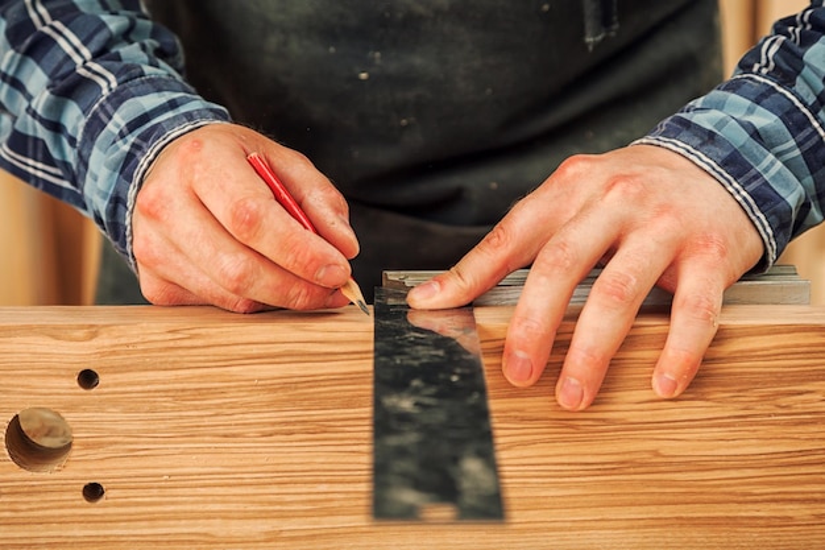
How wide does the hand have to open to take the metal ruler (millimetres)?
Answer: 48 mm
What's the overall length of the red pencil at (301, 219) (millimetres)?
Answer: 104 mm
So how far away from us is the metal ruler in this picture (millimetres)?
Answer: 577 mm
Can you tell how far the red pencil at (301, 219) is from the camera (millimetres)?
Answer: 715 mm
